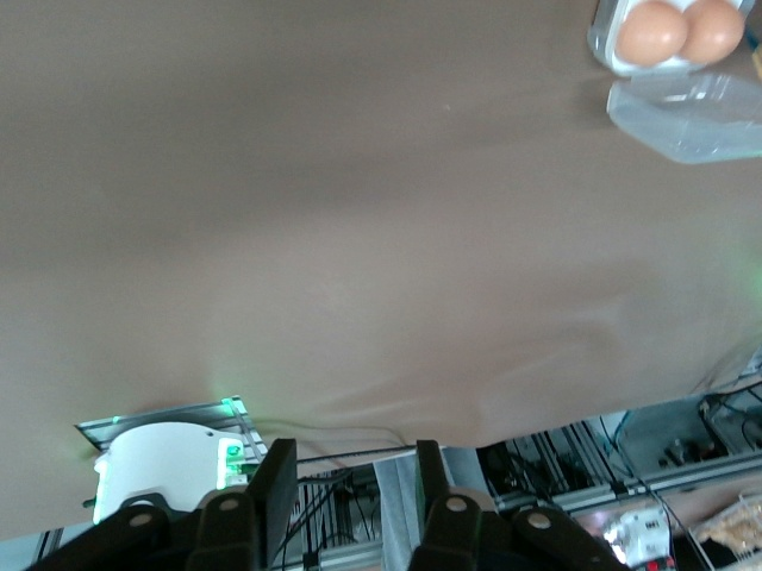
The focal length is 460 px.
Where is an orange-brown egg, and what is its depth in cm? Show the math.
Pixel: (651, 36)
Opposite edges: (624, 20), (680, 48)
Size in the image = sqrt((680 - 624)^2 + (48 - 20)^2) = 63 px
True size ≈ 4.6 cm
Distance from the camera = focal length * true size / size in the image = 460 * 4.6 / 63 = 33.6 cm
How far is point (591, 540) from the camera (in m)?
0.101
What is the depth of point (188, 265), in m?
0.435
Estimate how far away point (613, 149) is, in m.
0.436
